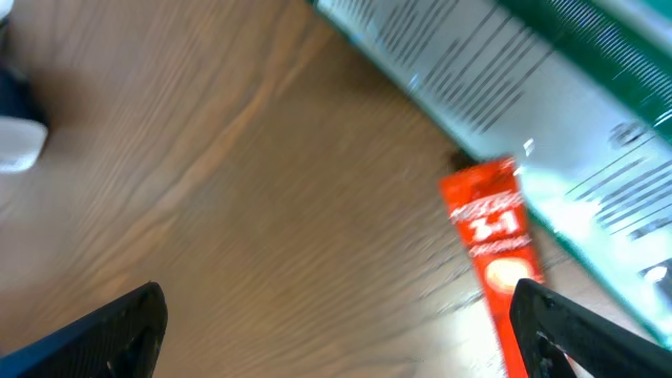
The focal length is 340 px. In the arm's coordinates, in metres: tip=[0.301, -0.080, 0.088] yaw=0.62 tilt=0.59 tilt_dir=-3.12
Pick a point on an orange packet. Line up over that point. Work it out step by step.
Orange packet: at (479, 190)
Where the gripper would land: (425, 234)
Gap right in the picture ~ 0.028 m
Gap up in the picture ~ 0.027 m
Picture right, in the arm's axes = (cos(yaw), sin(yaw)) = (cos(0.62), sin(0.62)) = (0.814, 0.581)
Picture up, in the arm's axes = (-sin(yaw), cos(yaw)) = (-0.581, 0.814)
Move = gap right * picture right + gap up * picture up = 0.028 * (0.814, 0.581) + 0.027 * (-0.581, 0.814) = (0.007, 0.038) m
New position = tip + move = (0.301, -0.080) + (0.007, 0.038) = (0.308, -0.042) m
Distance to move = sqrt(0.007**2 + 0.038**2) = 0.039 m
Lined up before moving (within 0.02 m)? 0.039 >= 0.02, so no
